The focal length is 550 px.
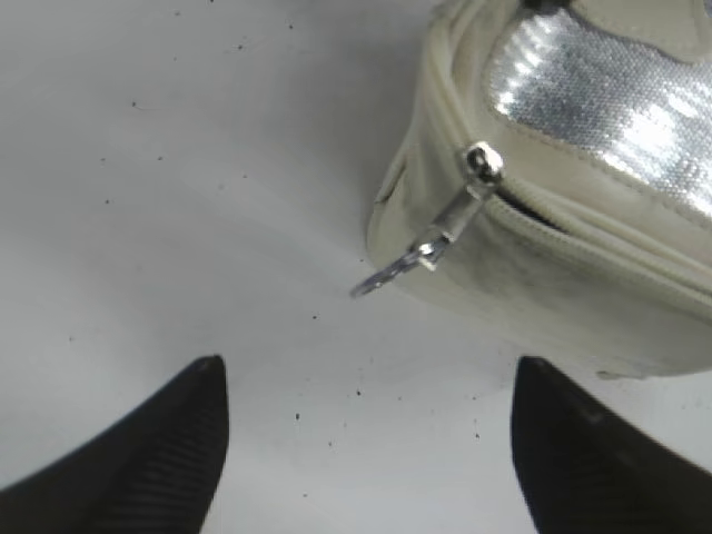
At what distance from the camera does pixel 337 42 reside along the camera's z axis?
0.307m

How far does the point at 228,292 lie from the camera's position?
274 mm

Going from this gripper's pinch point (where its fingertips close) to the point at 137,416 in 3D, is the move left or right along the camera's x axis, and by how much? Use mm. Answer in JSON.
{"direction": "left", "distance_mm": 38}

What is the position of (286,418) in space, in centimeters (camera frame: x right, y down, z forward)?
(-3.3, 8.2, 26.4)

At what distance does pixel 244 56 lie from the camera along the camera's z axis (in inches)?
11.94

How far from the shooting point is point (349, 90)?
0.302m

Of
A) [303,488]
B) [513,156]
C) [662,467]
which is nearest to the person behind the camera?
[662,467]

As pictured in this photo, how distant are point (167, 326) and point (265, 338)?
0.156ft

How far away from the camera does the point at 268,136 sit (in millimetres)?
294

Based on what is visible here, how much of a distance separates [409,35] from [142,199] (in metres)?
0.173

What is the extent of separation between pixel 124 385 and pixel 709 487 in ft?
0.810

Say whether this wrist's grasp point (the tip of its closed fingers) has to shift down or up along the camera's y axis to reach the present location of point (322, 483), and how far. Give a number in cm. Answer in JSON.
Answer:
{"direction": "down", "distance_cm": 7.9}

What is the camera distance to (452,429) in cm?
27.0

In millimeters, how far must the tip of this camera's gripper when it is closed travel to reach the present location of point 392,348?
157

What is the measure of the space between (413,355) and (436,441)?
4.2 cm

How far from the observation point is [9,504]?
0.067 metres

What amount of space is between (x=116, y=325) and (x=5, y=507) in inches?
8.40

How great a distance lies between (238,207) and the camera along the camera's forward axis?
0.934ft

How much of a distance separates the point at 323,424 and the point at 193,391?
0.176 m

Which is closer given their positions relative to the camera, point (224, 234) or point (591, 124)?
point (591, 124)

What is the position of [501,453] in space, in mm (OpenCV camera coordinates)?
(71, 100, 269)

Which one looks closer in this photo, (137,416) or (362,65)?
(137,416)

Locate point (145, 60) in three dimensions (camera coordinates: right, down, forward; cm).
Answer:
(-11.4, -10.2, 29.8)

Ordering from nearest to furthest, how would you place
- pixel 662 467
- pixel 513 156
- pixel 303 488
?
pixel 662 467
pixel 513 156
pixel 303 488

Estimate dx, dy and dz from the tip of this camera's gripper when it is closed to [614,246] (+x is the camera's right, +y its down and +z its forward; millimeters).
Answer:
(62, -32, 17)

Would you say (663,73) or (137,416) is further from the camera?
(663,73)

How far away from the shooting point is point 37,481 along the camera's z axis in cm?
7.3
